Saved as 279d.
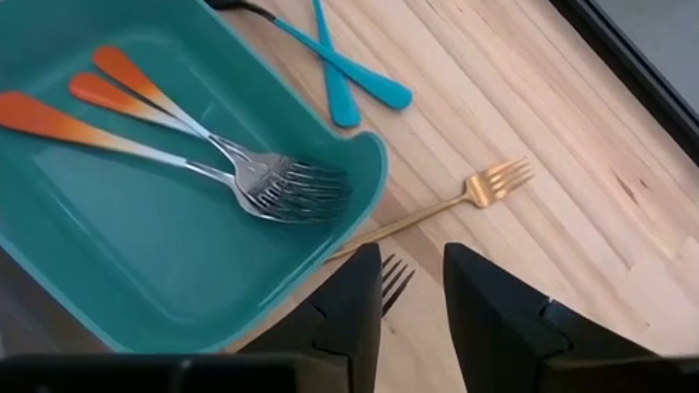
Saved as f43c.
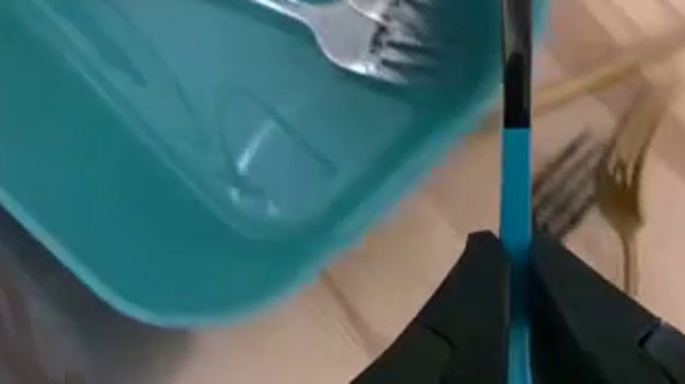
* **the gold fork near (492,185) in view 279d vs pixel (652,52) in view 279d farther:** Pixel (652,52) in view 279d
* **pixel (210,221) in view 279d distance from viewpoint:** 268 mm
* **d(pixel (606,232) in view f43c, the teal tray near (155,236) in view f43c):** 154 mm
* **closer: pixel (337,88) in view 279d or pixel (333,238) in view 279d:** Pixel (333,238) in view 279d
